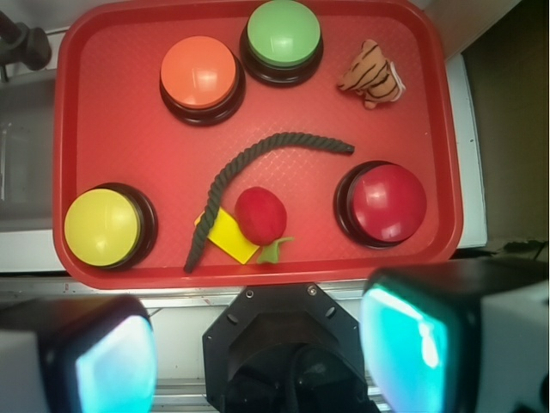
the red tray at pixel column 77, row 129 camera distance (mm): 286
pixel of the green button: column 283, row 33
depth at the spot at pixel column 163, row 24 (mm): 296
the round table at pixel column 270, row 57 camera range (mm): no round table in view
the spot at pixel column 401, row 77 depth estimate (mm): 296
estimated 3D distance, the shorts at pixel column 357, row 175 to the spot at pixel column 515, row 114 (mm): not in this picture
